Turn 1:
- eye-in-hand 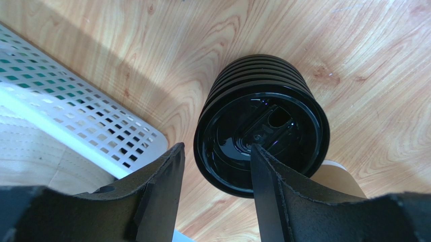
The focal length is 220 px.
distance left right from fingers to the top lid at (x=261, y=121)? 2.9 centimetres right, approximately.
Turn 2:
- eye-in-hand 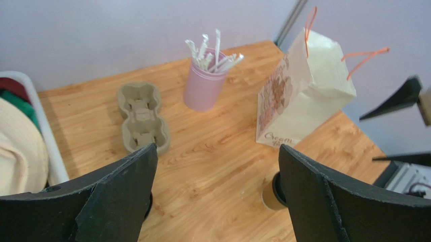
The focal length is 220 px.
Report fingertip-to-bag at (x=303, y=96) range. The fingertips are 40.2 centimetres from the bag at (x=303, y=96).
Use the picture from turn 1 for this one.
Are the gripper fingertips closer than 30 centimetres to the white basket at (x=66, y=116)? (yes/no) Yes
